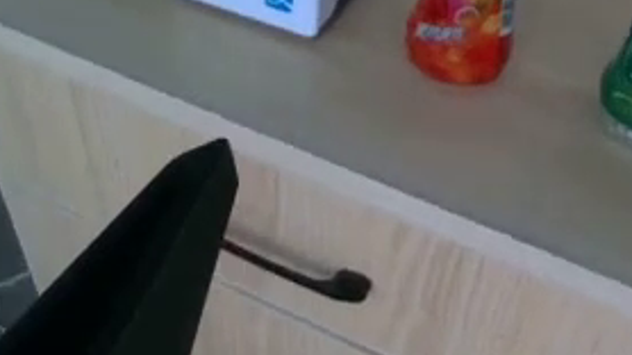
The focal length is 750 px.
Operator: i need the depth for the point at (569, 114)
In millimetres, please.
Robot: About 429mm.
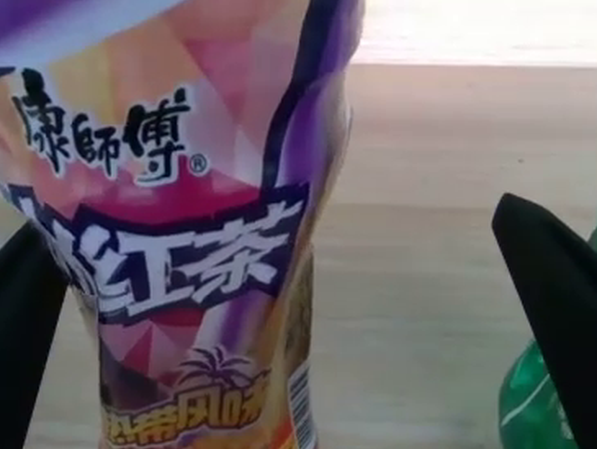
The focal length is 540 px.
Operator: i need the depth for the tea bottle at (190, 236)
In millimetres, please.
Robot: About 71mm.
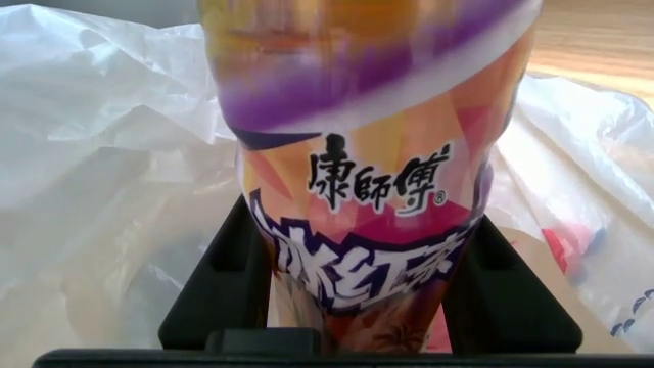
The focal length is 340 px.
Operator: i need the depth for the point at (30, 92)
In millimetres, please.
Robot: About 78mm.
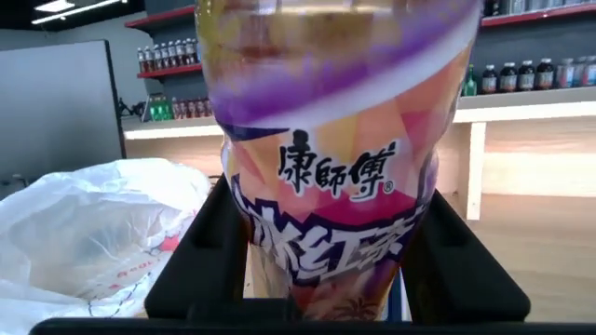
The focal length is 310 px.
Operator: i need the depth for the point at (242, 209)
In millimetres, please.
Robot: About 84mm.
